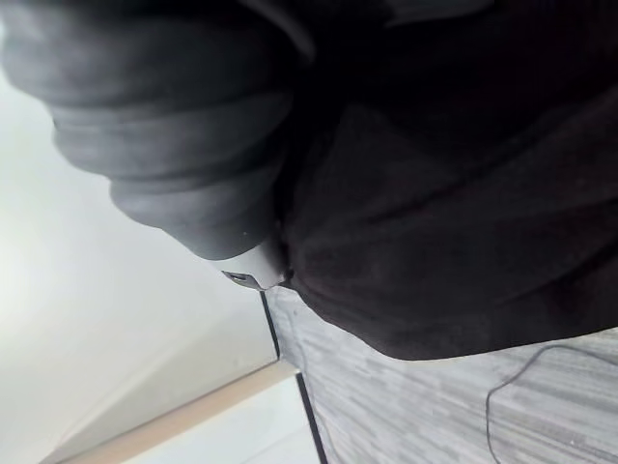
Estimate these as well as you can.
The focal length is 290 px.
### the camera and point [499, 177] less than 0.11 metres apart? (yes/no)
yes

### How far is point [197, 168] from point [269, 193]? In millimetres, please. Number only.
24

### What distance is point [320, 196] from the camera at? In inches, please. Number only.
3.2

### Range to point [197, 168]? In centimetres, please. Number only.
8.3

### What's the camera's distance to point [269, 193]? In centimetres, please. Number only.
7.6

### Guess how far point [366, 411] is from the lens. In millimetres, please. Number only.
1440

